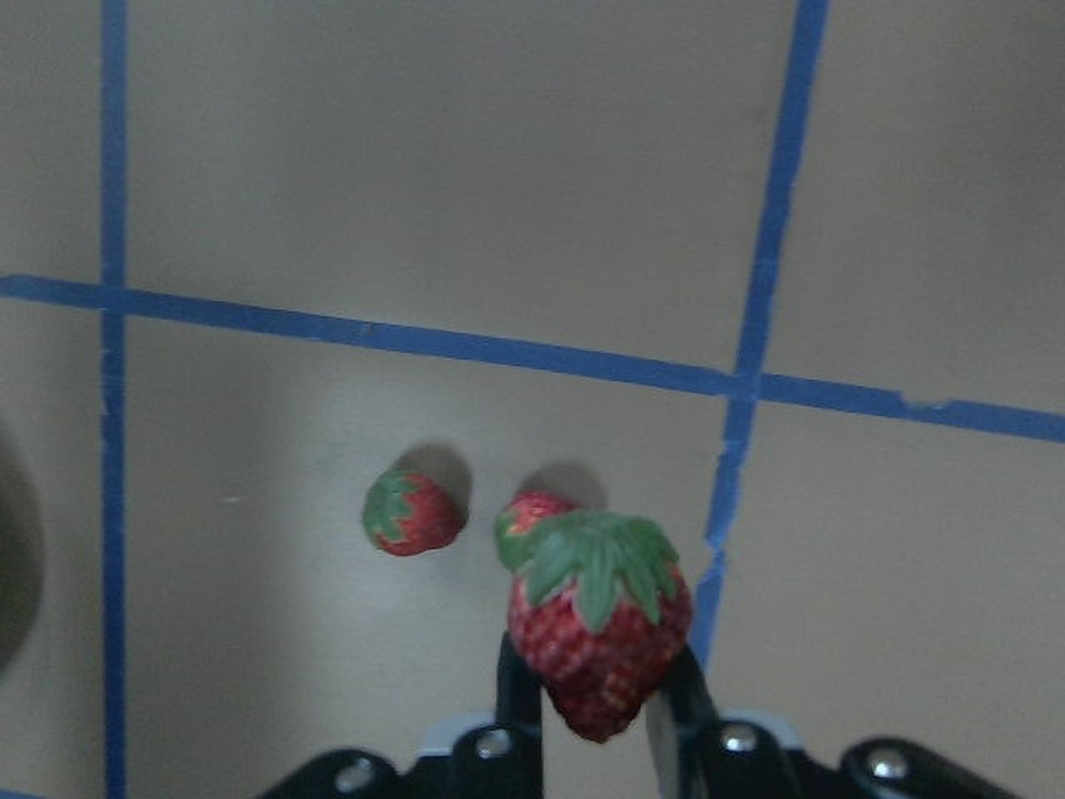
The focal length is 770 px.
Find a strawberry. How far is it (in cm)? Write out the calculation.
Position in the image: (408, 515)
Endpoints: (369, 490), (448, 542)
Apparent size = sqrt((448 - 369)**2 + (542 - 490)**2) = 95 px
True size ~ 3.5 cm
Distance = focal length * true size / apparent size = 770 * 3.5 / 95 = 28.4 cm
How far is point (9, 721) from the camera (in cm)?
34.0
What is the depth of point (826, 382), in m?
0.273
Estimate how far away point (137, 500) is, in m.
0.310
